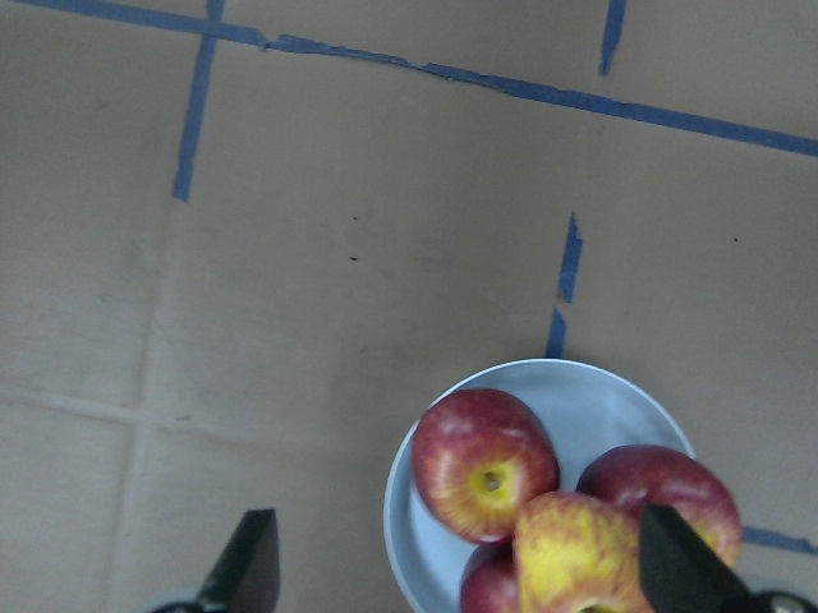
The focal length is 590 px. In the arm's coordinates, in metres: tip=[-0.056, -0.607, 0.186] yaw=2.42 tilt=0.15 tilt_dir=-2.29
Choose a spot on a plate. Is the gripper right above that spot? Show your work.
Plate: pixel (592, 411)
Going straight down, the gripper lands at: (438, 441)
Error right in the picture ≈ 0.092 m
Error up in the picture ≈ 0.005 m
Picture right, in the arm's axes = (cos(yaw), sin(yaw)) = (cos(2.42), sin(2.42)) = (-0.751, 0.661)
Picture up, in the arm's axes = (-sin(yaw), cos(yaw)) = (-0.661, -0.751)
Move = error right * picture right + error up * picture up = 0.092 * (-0.751, 0.661) + 0.005 * (-0.661, -0.751) = (-0.072, 0.057) m
Target = tip + move = (-0.056, -0.607) + (-0.072, 0.057) = (-0.128, -0.550) m
Distance to move = sqrt((-0.072)^2 + 0.057^2) = 0.092 m
Lined up (within 0.02 m)? 0.092 >= 0.02, so no
